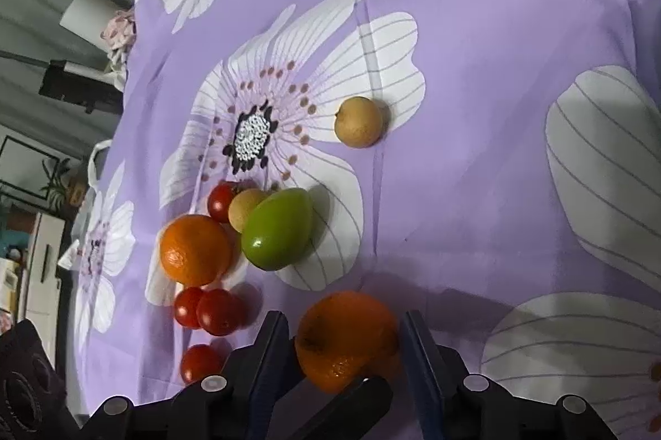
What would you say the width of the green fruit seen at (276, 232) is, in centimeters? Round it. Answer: I'd estimate 3 cm.
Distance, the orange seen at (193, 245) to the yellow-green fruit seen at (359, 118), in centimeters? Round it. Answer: Close to 12 cm.
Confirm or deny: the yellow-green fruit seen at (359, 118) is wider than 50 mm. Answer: No.
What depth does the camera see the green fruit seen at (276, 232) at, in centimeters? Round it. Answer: Around 16 cm.
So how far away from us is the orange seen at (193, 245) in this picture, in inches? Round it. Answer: Roughly 7 in from the viewpoint.
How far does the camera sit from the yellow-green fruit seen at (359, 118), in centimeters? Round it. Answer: Looks like 16 cm.
